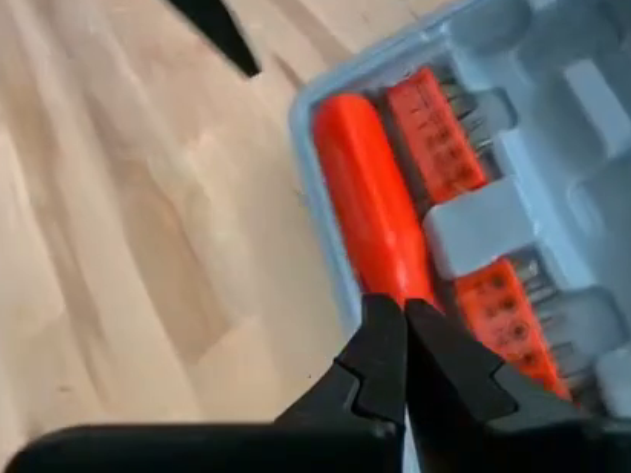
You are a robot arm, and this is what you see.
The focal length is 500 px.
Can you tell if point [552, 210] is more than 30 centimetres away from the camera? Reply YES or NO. NO
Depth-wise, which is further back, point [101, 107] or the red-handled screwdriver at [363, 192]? point [101, 107]
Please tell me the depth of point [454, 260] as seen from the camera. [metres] 0.136 metres
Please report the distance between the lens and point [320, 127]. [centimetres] 16.4 centimetres
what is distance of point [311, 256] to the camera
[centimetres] 18.8 centimetres
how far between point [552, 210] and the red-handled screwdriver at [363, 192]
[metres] 0.053 metres
